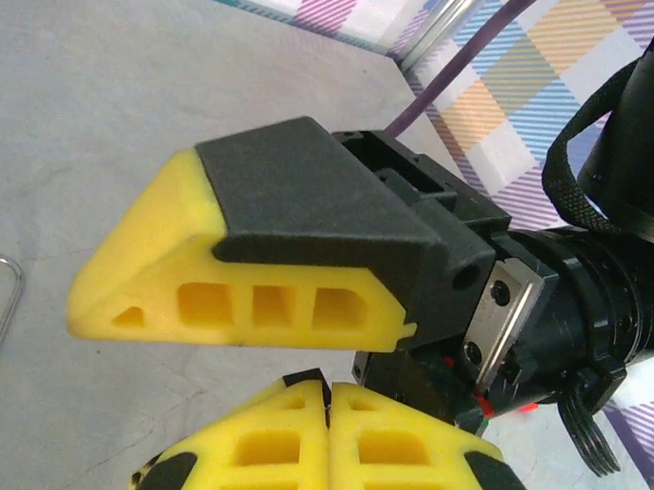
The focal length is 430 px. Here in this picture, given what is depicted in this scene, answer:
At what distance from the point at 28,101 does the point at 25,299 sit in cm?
15.1

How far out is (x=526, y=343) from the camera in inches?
4.42

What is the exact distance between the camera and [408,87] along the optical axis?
2.285 feet

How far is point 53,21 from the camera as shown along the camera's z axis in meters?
0.34

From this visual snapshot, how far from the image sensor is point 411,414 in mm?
75

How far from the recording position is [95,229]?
275 mm

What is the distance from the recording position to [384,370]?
0.425 ft

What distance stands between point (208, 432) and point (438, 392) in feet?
0.19

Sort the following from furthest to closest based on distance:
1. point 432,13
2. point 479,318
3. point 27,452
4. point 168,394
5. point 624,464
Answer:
point 432,13 > point 624,464 > point 168,394 > point 27,452 > point 479,318

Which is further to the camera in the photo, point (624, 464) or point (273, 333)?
point (624, 464)

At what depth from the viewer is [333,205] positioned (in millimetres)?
71

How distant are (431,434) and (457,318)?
0.02 meters

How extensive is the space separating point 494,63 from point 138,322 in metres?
0.73

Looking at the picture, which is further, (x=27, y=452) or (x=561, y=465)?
(x=561, y=465)

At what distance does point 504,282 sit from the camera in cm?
9.5

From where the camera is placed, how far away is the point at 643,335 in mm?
130

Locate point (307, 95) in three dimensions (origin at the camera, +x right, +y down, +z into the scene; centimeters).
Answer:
(-2.3, -17.7, 50.5)

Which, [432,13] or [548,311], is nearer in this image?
[548,311]

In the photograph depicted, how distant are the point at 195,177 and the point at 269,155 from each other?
16mm

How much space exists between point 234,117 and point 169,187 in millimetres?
358

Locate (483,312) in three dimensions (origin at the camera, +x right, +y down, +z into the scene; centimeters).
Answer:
(3.7, 1.6, 10.2)

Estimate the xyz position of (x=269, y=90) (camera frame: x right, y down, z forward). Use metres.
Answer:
(-0.063, -0.169, 0.466)

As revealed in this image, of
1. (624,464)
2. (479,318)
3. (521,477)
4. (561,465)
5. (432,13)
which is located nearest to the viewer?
(479,318)
